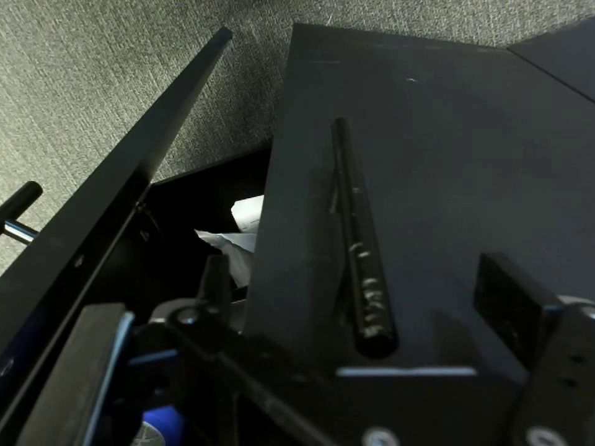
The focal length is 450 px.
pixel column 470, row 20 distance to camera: 68.0 centimetres
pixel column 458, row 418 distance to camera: 8.4 centimetres
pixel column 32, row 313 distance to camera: 18.7 centimetres
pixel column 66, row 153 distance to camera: 88.3 centimetres
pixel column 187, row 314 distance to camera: 11.2 centimetres
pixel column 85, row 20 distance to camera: 74.9 centimetres
